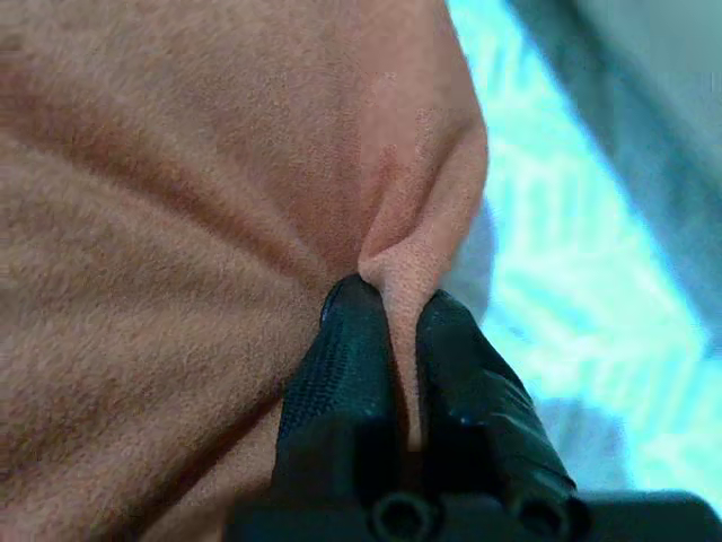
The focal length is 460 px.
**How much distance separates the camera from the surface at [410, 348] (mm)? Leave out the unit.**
74

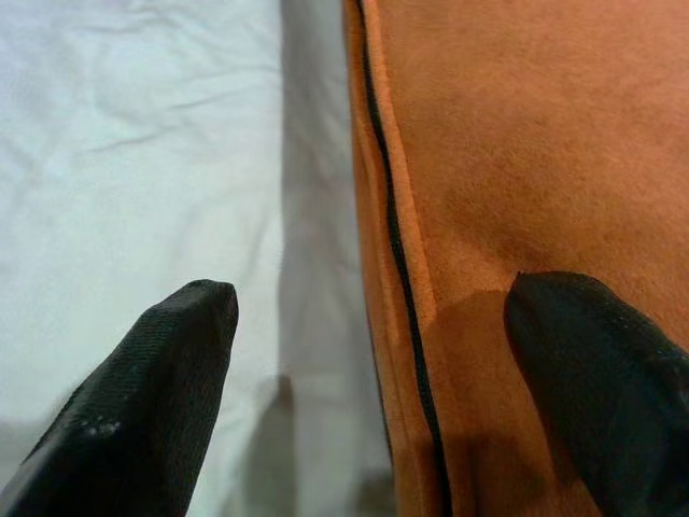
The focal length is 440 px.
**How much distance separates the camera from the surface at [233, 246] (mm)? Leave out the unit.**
158

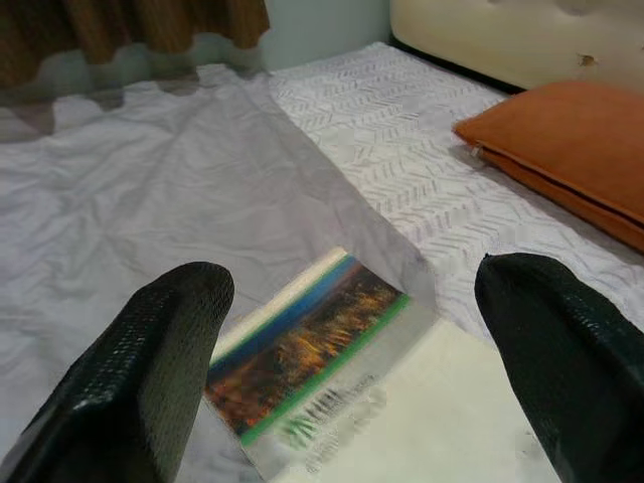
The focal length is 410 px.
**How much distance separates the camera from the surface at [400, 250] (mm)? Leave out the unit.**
472

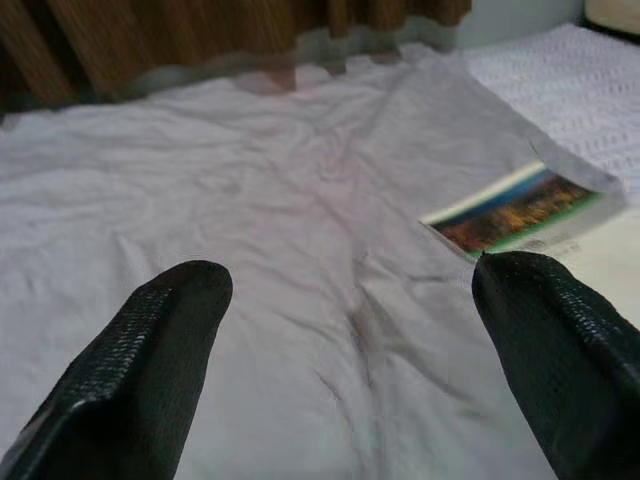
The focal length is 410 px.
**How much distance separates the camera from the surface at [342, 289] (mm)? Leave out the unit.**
453

